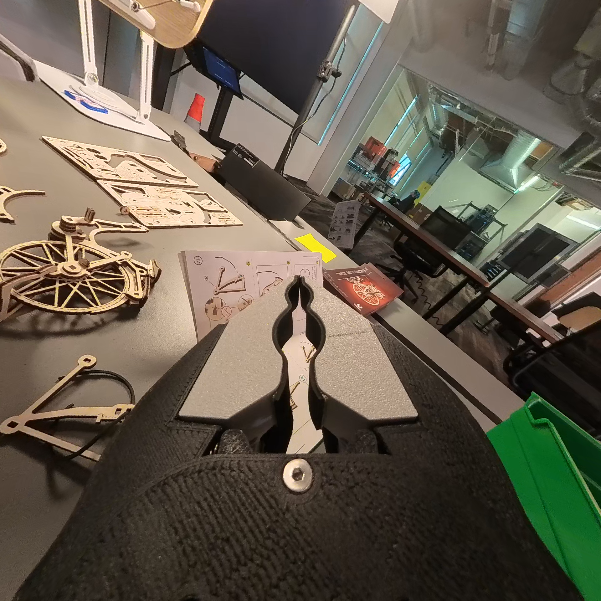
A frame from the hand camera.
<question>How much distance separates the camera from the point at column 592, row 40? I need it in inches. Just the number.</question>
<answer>95.7</answer>
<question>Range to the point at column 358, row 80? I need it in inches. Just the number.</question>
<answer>171.3</answer>
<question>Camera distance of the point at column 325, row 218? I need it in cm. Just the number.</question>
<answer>389.8</answer>
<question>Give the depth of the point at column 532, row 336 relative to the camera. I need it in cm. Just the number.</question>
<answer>163.9</answer>
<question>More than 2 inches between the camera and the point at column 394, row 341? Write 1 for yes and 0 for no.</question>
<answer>1</answer>
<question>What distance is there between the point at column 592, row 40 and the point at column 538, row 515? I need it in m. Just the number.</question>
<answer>4.399</answer>
